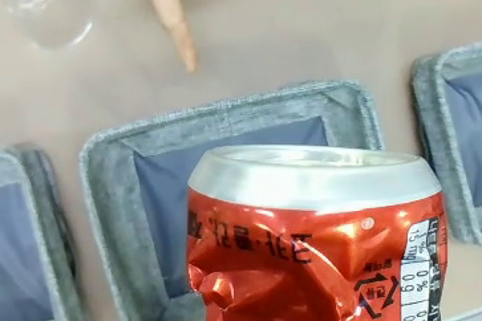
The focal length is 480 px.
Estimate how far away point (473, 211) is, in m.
0.47
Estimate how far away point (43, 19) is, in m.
0.47
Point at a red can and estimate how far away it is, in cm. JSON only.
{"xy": [312, 292], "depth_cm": 9.2}
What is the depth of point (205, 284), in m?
0.10
